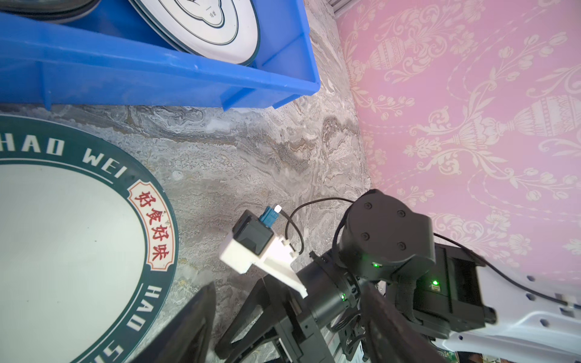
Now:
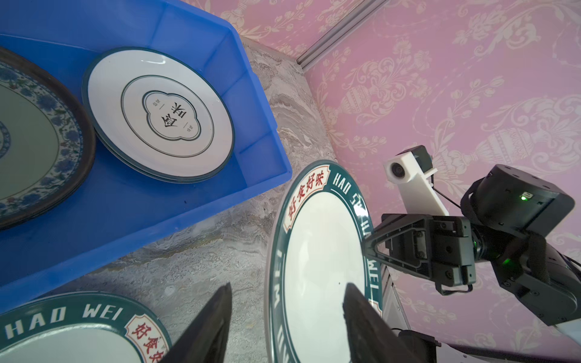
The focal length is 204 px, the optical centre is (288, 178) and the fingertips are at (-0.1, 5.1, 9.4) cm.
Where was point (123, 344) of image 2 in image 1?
[125, 207]
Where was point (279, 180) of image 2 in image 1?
[307, 87]
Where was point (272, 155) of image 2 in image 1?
[302, 61]
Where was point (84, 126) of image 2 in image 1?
out of view
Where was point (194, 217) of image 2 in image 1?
[217, 68]
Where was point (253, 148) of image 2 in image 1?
[278, 55]
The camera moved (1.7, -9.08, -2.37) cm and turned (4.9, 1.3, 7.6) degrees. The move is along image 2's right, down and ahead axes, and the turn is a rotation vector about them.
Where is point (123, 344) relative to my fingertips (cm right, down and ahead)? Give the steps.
Match in image 1: (125, 207)
Lens distortion: small, but non-square pixels can throw off triangulation
Depth by eye: about 19.3 cm
Right of the camera: about -15.6 cm
Down from the camera: about 14.8 cm
From the fingertips = (right, down, depth) - fingertips = (-15.6, 14.8, 19.3) - (-0.1, 5.1, 9.4) = (-15.5, 9.7, 9.9) cm
Would closing now pinch that exact spot? no
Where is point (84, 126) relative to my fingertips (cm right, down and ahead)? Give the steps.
Match in image 1: out of view, so can't triangulate
Depth by eye: about 19.7 cm
Right of the camera: about -19.7 cm
Down from the camera: about -4.6 cm
From the fingertips = (right, down, depth) - fingertips = (-19.7, -4.6, 19.7) - (-0.1, 5.1, 9.4) = (-19.6, -9.7, 10.3) cm
Would closing now pinch that exact spot? no
